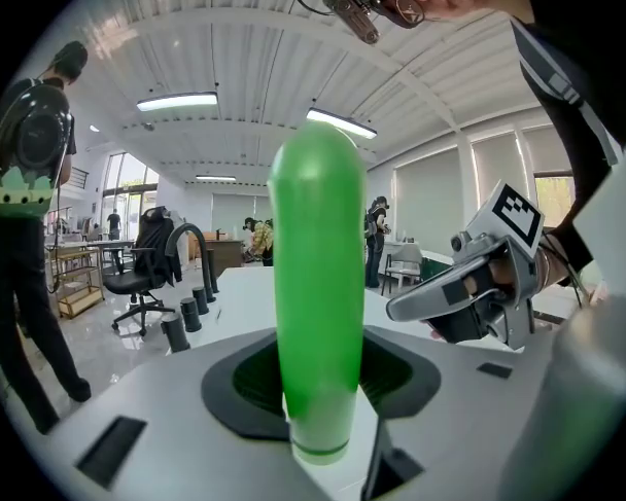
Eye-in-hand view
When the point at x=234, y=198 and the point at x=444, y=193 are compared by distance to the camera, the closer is the point at x=444, y=193.
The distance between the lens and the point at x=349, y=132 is 2.53 m.
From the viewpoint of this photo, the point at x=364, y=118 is 2.10 m away.
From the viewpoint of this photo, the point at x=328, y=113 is 1.76 m away.
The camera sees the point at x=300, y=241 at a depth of 0.07 m.
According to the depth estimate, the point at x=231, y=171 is 4.03 m from the camera.
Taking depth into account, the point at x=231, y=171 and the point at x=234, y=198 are 0.96 m apart.
